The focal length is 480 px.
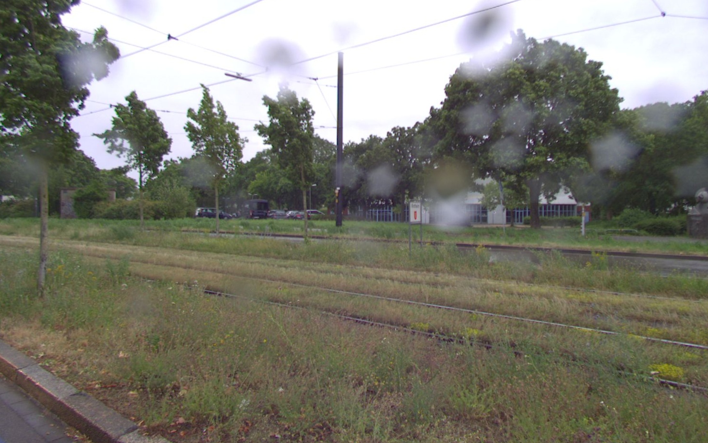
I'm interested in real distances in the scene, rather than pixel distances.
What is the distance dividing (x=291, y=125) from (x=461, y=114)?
16.1 metres

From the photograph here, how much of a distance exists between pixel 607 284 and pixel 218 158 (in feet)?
54.5

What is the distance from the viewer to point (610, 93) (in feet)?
91.9

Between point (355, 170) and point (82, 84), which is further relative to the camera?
point (355, 170)

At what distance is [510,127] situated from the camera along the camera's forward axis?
88.1 feet

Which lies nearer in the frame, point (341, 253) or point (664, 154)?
point (341, 253)

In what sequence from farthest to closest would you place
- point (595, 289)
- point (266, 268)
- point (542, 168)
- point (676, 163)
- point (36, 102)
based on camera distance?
point (676, 163), point (542, 168), point (266, 268), point (595, 289), point (36, 102)

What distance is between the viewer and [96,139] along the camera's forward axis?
23.4 m

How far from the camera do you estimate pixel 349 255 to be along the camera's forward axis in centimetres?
1406

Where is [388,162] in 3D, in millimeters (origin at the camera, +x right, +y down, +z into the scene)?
(3170, -5294, 43782)

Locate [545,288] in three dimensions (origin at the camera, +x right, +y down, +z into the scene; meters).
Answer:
(3.57, 1.22, 8.88)

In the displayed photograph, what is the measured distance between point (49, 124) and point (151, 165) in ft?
57.8

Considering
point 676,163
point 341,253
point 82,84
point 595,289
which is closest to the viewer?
point 82,84

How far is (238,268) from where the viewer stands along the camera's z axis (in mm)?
11714

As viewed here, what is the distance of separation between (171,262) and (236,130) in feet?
31.7

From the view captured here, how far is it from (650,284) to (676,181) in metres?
46.4

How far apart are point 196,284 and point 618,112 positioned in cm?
2715

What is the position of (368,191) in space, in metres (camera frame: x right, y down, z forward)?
(1.48, -2.99, 48.13)

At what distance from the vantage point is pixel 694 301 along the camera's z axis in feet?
24.1

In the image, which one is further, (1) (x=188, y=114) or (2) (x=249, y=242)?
(1) (x=188, y=114)

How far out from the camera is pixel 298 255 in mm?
14870

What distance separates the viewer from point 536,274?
33.1ft

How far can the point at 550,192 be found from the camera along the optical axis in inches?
1405
